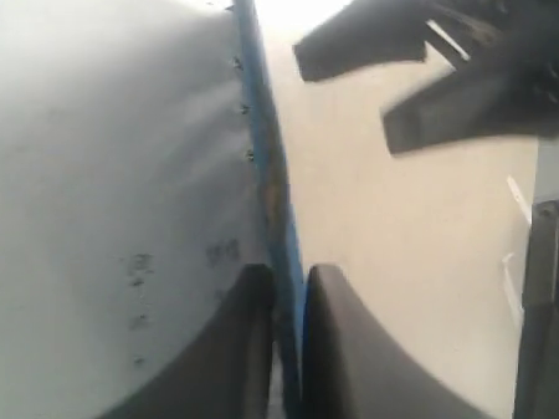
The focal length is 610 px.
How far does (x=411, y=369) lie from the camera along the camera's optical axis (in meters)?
0.083

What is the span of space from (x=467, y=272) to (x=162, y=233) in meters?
0.278

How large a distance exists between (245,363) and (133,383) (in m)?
0.137

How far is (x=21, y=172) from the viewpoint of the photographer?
196mm

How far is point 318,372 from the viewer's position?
0.103m

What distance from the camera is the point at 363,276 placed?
331 millimetres

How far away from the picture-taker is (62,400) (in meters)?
0.189

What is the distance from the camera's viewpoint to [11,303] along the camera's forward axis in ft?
0.606

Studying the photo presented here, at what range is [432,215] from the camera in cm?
41.7

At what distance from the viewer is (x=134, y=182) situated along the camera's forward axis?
0.749 feet

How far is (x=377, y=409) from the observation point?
71mm

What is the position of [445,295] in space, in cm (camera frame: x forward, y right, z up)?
(40.5, 11.0, -5.6)

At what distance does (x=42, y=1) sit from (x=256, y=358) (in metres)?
0.174

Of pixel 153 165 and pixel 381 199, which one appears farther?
pixel 381 199

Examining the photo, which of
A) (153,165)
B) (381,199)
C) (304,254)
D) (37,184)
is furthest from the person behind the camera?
(381,199)

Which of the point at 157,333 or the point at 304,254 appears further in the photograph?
the point at 304,254

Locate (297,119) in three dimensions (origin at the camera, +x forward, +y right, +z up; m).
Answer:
(0.316, 0.009, 0.047)

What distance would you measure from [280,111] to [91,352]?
154mm

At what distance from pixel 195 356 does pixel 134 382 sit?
0.135 m

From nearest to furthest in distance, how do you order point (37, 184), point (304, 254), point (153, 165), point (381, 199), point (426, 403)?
point (426, 403), point (37, 184), point (153, 165), point (304, 254), point (381, 199)

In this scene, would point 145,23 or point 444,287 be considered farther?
point 444,287

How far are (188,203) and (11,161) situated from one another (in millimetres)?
70

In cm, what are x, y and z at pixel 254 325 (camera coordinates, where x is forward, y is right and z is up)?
(9.6, -0.4, -1.8)
